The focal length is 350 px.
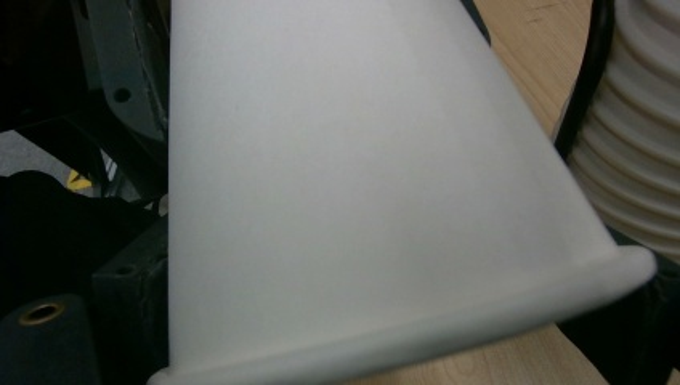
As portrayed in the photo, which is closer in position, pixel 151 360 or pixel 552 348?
pixel 151 360

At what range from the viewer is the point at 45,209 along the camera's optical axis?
257 millimetres

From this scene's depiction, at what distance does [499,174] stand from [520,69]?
0.932 ft

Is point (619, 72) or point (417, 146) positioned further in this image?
point (619, 72)

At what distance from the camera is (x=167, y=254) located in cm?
7.0

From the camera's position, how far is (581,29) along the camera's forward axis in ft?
1.021

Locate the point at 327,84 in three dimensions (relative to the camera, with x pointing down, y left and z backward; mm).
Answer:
(-21, 2, -67)

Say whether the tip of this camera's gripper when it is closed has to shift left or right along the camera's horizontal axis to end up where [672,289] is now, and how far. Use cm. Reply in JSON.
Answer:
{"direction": "right", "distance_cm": 4.6}

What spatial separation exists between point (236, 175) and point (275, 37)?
0.095 feet

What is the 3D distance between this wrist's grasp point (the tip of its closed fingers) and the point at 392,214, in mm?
53

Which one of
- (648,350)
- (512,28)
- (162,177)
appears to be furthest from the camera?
(162,177)

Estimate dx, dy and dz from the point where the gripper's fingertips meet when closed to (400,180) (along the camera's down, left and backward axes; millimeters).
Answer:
(-10, -2, 51)

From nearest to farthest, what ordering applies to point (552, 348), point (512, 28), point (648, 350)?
point (648, 350)
point (552, 348)
point (512, 28)

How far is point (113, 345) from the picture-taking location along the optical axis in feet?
0.201

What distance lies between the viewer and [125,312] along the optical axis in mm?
60

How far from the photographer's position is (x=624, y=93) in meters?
0.112

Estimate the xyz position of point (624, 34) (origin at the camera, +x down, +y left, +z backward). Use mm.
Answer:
(-50, -90, -109)

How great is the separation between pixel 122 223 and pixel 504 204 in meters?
0.322

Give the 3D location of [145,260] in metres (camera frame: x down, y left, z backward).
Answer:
(0.013, 0.037, -0.067)

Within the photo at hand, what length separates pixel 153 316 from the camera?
65mm

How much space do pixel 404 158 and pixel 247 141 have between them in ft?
0.096

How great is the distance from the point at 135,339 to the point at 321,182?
4.4cm

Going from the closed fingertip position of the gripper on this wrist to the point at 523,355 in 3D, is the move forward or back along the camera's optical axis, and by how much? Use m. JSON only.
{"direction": "forward", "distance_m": 0.057}

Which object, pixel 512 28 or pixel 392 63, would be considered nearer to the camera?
pixel 392 63

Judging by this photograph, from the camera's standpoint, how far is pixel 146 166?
0.449 meters

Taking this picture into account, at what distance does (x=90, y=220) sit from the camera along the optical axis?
0.274m
